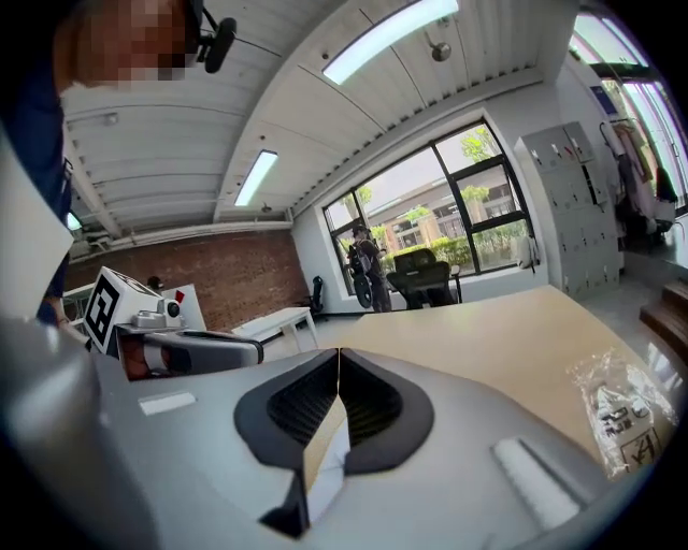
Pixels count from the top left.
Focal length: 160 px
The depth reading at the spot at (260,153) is 4.5 feet.
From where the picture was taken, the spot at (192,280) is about 7.5 feet away.
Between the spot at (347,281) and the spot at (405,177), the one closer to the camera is the spot at (405,177).
